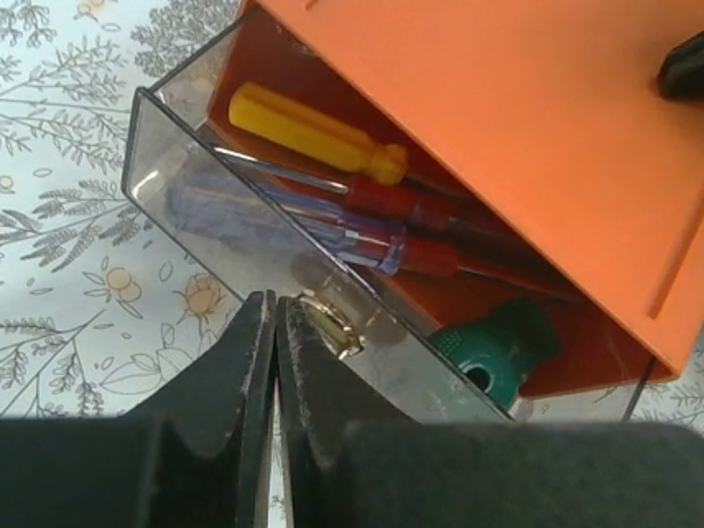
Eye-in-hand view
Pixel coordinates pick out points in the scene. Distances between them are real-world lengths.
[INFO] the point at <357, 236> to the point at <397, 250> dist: 1.5cm
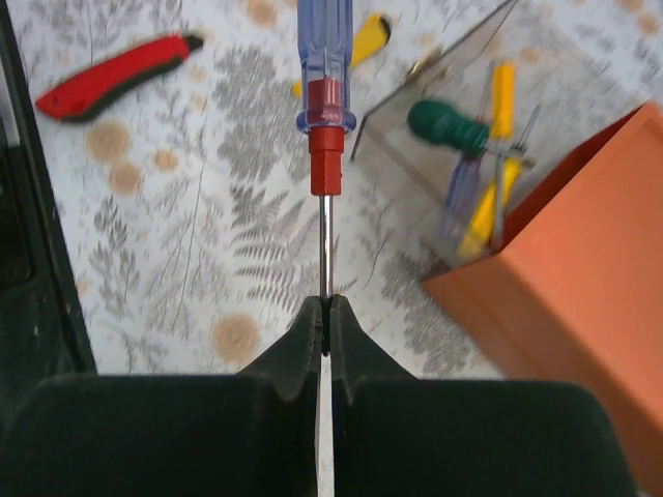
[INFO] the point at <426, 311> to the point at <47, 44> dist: 43.8cm
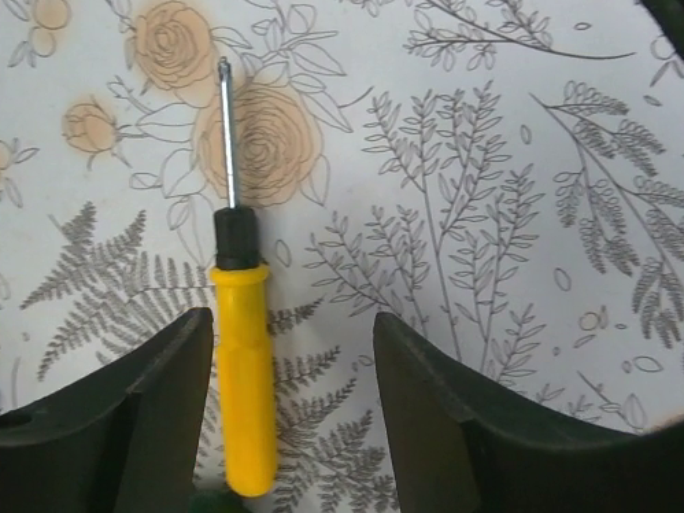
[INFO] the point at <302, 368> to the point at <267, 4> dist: 11.8cm
